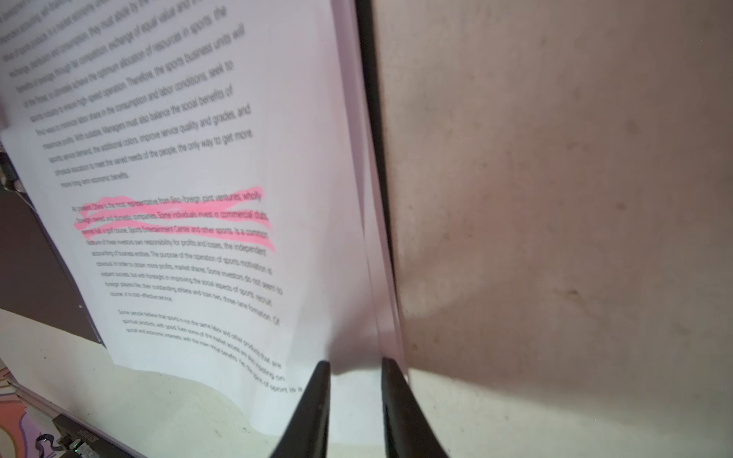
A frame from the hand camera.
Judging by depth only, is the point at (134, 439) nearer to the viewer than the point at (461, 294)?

No.

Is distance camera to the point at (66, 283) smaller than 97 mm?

No.

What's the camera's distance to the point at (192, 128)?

I'd estimate 94 mm.

